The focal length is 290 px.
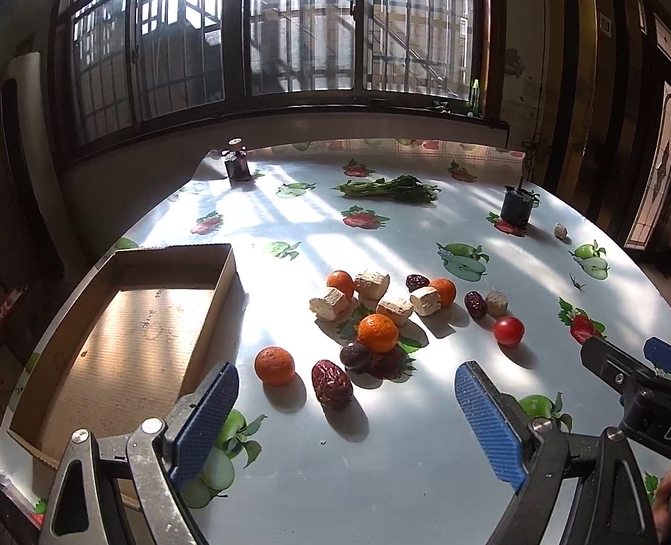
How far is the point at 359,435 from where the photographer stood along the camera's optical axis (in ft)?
0.624

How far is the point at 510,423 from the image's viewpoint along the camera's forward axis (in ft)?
0.218

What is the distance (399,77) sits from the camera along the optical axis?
1191 mm

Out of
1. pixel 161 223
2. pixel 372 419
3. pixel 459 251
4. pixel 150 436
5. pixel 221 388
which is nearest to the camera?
pixel 150 436

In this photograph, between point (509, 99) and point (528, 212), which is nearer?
point (528, 212)

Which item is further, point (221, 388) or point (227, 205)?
point (227, 205)

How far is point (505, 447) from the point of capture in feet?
0.206

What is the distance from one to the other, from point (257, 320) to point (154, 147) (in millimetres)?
1485

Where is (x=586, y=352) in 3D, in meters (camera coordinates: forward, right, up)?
(0.114, 0.141, -0.044)

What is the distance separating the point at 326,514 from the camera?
142 mm

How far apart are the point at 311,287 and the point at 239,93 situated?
1.381 metres

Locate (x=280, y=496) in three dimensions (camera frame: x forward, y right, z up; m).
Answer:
(0.151, -0.040, -0.151)

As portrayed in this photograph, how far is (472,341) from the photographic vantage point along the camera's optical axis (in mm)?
257

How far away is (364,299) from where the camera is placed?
31.1 centimetres

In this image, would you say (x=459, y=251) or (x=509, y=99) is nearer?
(x=459, y=251)

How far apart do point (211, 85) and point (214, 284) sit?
1.503 m

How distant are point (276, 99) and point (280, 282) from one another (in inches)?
50.91

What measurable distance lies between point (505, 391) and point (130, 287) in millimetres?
457

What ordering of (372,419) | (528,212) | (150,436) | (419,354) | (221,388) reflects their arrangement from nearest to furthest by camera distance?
(150,436) < (221,388) < (372,419) < (419,354) < (528,212)

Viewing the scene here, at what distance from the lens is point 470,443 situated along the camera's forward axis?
175 mm

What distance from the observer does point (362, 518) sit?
13.8 centimetres

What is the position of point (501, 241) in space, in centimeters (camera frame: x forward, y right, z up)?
(41.1, 26.5, 5.2)

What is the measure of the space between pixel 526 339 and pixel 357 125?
1.227 meters
